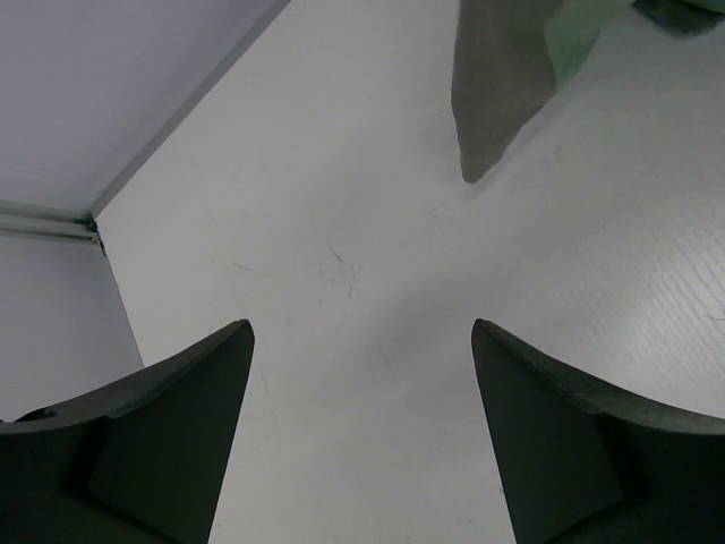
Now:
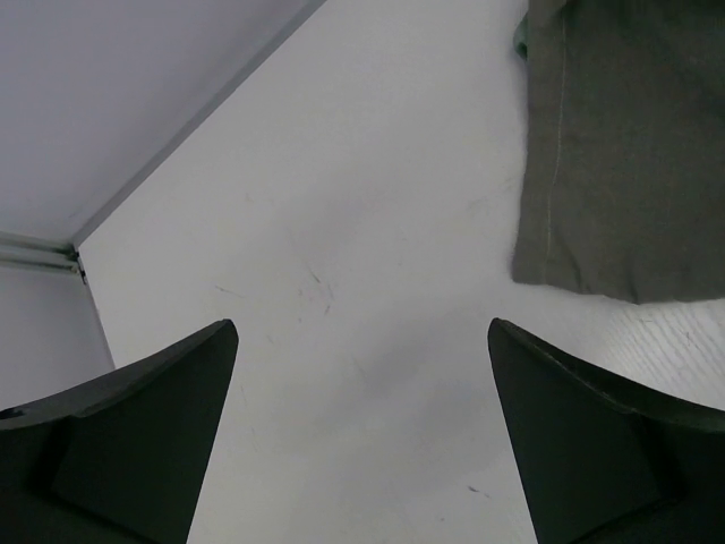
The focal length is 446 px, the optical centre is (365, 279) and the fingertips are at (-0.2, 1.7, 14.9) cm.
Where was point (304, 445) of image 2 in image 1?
[324, 433]
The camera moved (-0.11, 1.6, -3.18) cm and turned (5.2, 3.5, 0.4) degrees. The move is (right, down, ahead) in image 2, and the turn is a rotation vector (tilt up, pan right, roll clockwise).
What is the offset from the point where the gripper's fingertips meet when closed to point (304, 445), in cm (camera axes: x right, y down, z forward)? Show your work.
Match in image 1: (324, 433)
Lens distortion: small
With the camera's turn undone = (324, 433) rotated by (-5.2, -3.5, -0.4) degrees = (296, 482)
Parallax in y = 482 - 445 = 37 px
Pixels from centre = 482 - 279 = 203 px
Depth = (focal length * move down - pixels from centre * move ahead) / parallax = (446 * 1.6 - 203 * (-3.18)) / 37 = (713.6 - (-645.54)) / 37 = 1359.14 / 37 = 36.7 cm
Right of the camera = (x - centre x) * depth / focal length = (304 - 365) * 36.7 / 446 = -5.0 cm
Down from the camera = (y - centre y) * depth / focal length = (445 - 279) * 36.7 / 446 = 13.7 cm
From the fingertips = (right, down, depth) - fingertips = (-5.0, 13.7, 36.7) - (-0.2, 1.7, 14.9) = (-4.8, 12.0, 21.8) cm
Between the fingers? no
